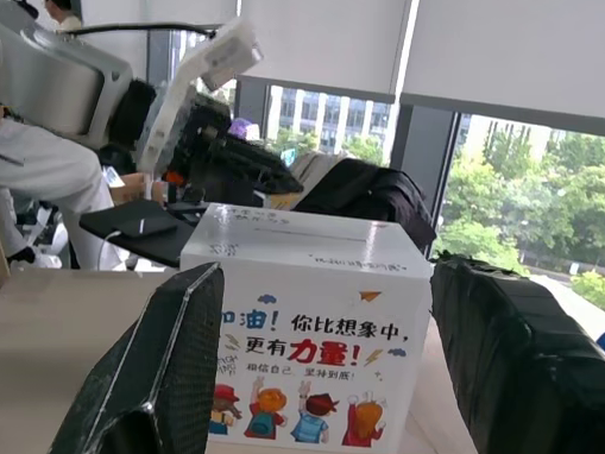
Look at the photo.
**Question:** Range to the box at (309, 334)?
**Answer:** 12.1 inches.

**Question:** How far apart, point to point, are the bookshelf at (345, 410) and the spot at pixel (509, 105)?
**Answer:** No bookshelf in view.

